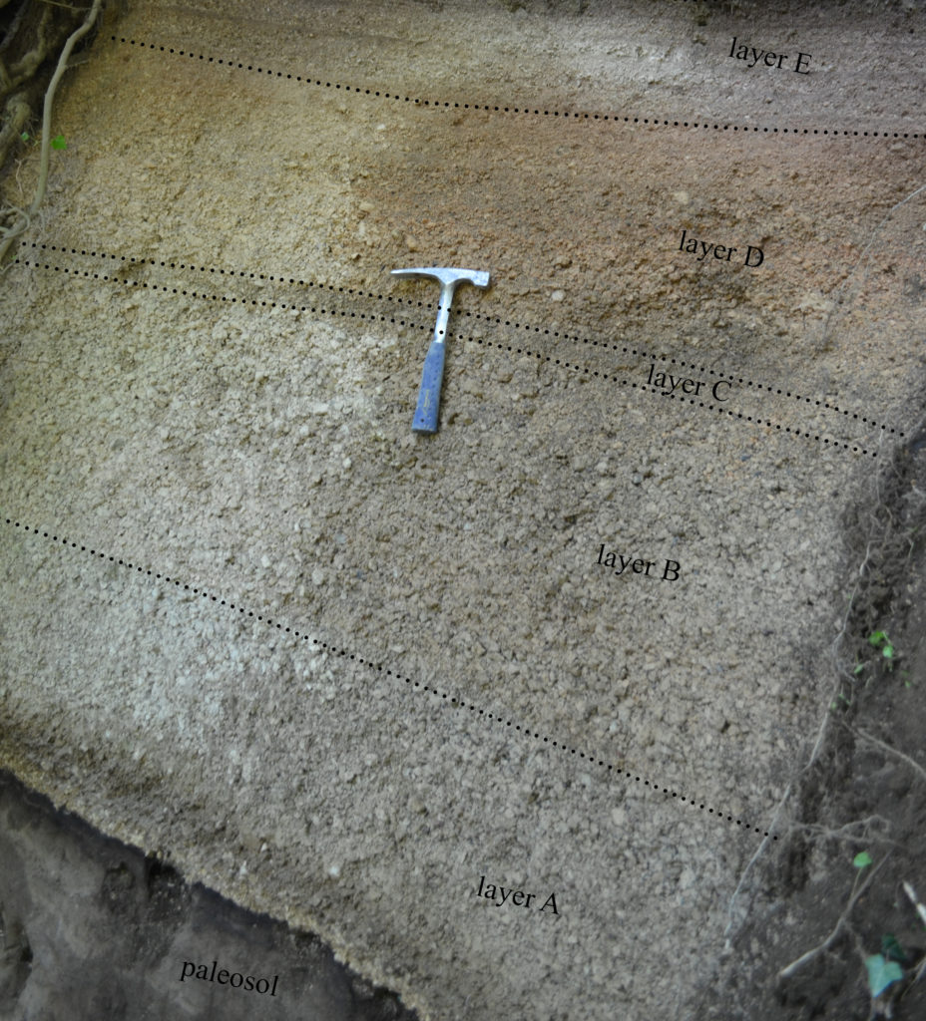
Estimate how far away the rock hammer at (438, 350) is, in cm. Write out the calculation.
Opposite edges: (412, 268), (434, 432)
Real span parallel to the image plane ≈ 33.6 cm
Span in the image = √((434 - 412)² + (432 - 268)²) = 165 px
Focal length ≈ 760 px
Distance from the camera = focal length × real span / span in the image = 760 × 33.6 / 165 = 154.8 cm
